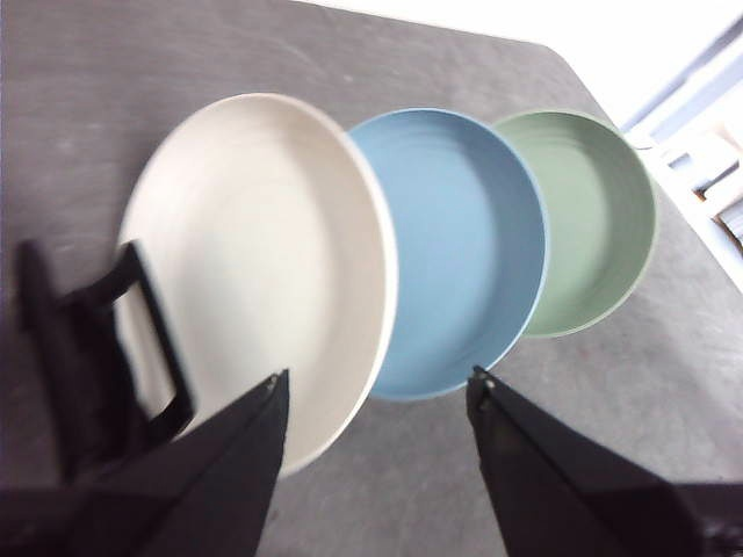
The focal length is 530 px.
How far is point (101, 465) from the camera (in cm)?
29.2
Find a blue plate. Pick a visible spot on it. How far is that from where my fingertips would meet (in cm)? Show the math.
Where the fingertips would meet: pixel (380, 385), depth: about 13.3 cm
Blue plate: pixel (462, 196), depth: about 37.4 cm
Ahead = object depth - fingertip depth = 37.4 - 13.3 = 24.1 cm
Right of the fingertips: about 5.8 cm
Down from the fingertips: about -8.6 cm
Total distance = sqrt(ahead^2 + right^2 + down^2) = sqrt(24.1^2 + 5.8^2 + (-8.6)^2) = 26.2 cm
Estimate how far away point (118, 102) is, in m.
0.46
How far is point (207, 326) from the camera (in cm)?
33.0
